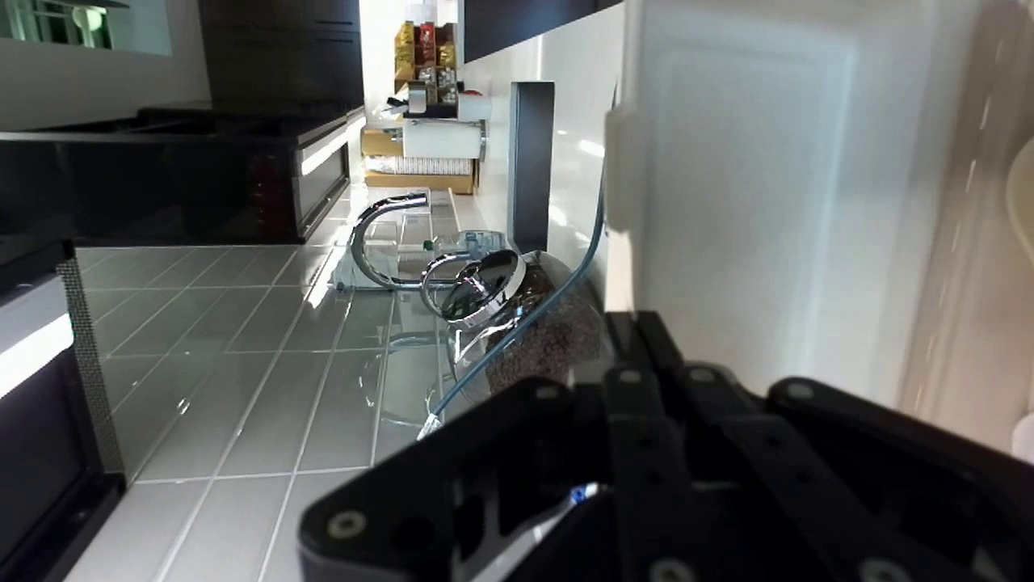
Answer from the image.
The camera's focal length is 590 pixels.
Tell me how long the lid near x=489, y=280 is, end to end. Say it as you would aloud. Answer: One hundred twenty-five millimetres.
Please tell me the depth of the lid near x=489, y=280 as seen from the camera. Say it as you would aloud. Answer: Seven hundred sixty-seven millimetres.
